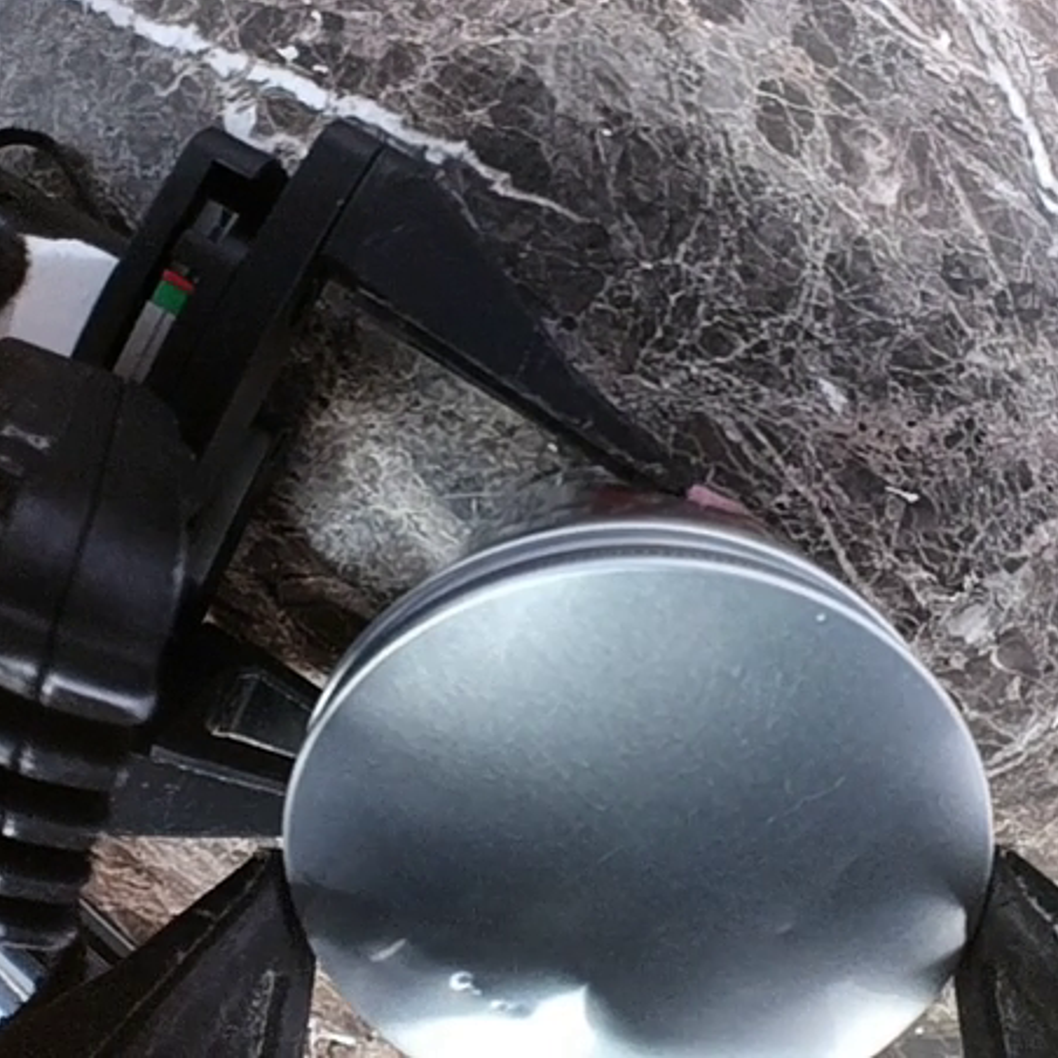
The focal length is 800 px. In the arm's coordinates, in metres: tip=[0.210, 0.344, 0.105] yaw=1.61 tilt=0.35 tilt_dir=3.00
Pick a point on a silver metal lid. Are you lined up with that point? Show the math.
Silver metal lid: pixel (637, 794)
Where the gripper would land: (631, 905)
Offset right in the picture ≈ 0.001 m
Offset up in the picture ≈ 0.022 m
Picture right, in the arm's axes = (cos(yaw), sin(yaw)) = (cos(1.61), sin(1.61)) = (-0.039, 0.999)
Picture up, in the arm's axes = (-sin(yaw), cos(yaw)) = (-0.999, -0.039)
Move = offset right × picture right + offset up × picture up = 0.001 × (-0.039, 0.999) + 0.022 × (-0.999, -0.039) = (-0.022, 0.000) m
Target = tip + move = (0.210, 0.344) + (-0.022, 0.000) = (0.188, 0.344) m
Length of the move = √((-0.022)² + 0.000²) = 0.022 m
Lined up (within 0.02 m)? 0.022 ≥ 0.02, so no
